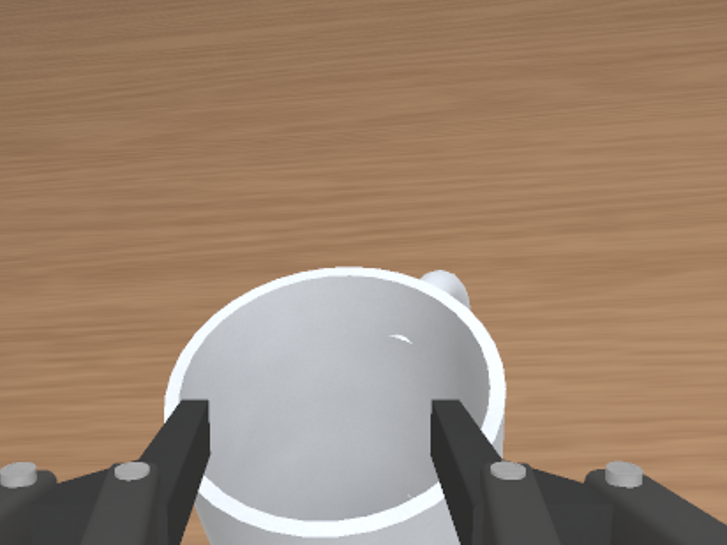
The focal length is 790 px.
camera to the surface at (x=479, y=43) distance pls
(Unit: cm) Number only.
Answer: 50.7
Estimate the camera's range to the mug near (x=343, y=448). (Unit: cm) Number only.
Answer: 23.2
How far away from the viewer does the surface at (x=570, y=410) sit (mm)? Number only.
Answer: 292
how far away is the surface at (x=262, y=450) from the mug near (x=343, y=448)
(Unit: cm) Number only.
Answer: 2.9
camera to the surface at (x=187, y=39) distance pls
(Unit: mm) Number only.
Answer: 554
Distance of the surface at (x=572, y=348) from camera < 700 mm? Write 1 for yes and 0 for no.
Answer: 1
